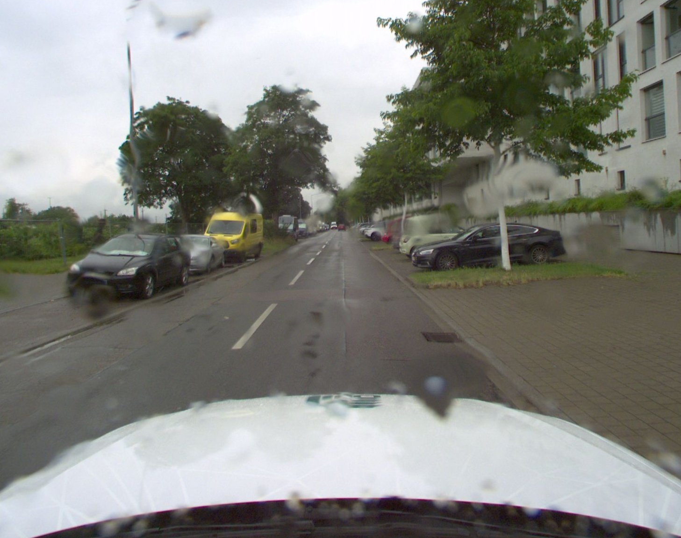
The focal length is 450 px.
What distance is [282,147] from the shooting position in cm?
3395

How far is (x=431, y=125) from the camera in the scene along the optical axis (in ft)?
32.0

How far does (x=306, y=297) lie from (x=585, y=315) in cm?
532

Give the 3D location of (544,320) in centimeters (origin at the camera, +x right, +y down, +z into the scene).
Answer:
(307, 75, 698)

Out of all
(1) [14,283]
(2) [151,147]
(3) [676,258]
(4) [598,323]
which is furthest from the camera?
(2) [151,147]

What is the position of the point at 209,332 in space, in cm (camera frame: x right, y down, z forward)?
(-201, 94, 706)

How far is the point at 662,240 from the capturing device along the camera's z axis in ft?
47.1

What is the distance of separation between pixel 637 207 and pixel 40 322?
57.2 feet

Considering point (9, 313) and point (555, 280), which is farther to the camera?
point (555, 280)

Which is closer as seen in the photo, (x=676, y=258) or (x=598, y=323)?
(x=598, y=323)

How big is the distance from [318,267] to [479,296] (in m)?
8.80

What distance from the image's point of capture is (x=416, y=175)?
91.1 ft

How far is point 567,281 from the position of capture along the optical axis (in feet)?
34.2

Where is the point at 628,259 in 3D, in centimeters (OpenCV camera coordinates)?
(851, -30, 1352)

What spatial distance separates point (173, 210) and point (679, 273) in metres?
56.2

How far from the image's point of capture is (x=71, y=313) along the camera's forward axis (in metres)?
9.15

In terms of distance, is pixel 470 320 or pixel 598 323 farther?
pixel 470 320

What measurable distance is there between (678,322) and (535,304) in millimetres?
2228

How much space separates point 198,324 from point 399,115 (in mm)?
6373

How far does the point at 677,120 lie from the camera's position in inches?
676

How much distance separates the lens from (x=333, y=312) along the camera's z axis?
8.23 m

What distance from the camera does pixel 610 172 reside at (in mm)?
21726

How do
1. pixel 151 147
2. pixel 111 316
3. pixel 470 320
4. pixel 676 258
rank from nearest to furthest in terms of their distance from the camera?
1. pixel 470 320
2. pixel 111 316
3. pixel 676 258
4. pixel 151 147
